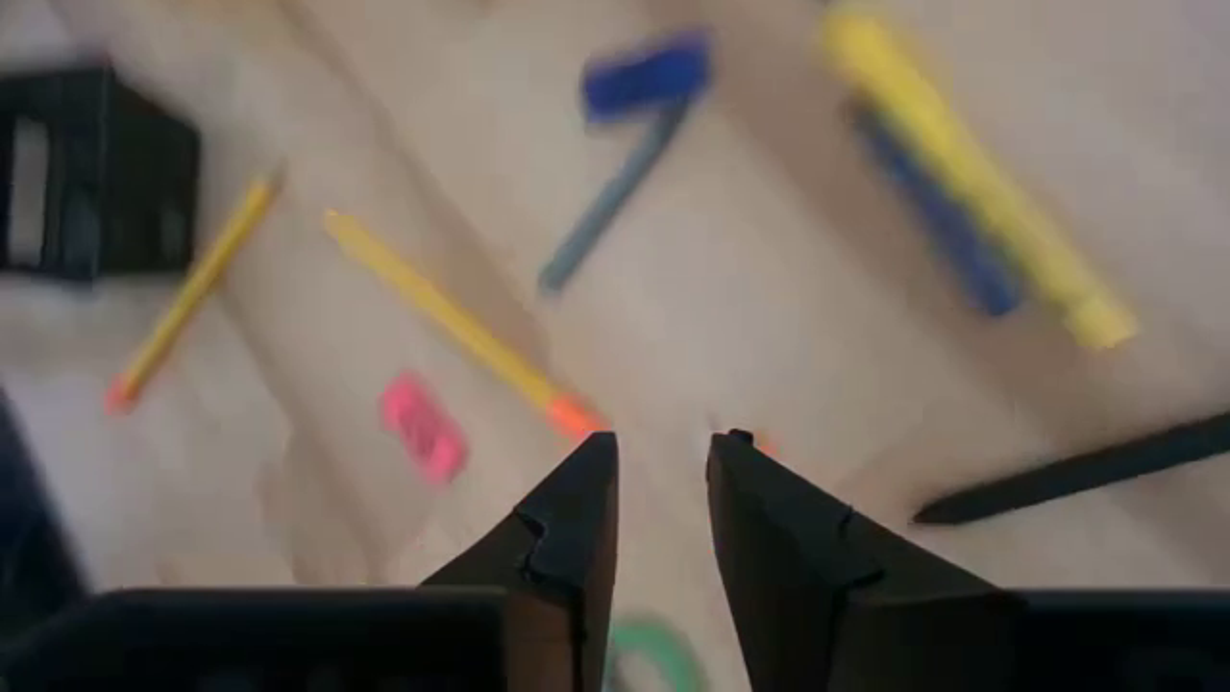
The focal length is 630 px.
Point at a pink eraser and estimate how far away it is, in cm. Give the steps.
Pixel: (425, 427)
Edge pixels: (402, 444), (445, 411)
Span in the image = √((445 − 402)² + (444 − 411)²) = 54 px
Physical span ≈ 2.5 cm
Distance = focal length × physical span ÷ span in the image = 630 × 2.5 ÷ 54 = 29.2 cm
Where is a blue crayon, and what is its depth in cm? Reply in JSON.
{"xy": [644, 77], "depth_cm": 23.7}
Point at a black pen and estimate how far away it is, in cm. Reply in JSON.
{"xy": [1077, 471], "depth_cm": 18.5}
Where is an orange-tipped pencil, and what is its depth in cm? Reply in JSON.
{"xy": [452, 316], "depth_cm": 27.3}
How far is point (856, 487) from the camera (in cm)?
21.3
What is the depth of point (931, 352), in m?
0.205
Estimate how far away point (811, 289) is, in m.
0.220
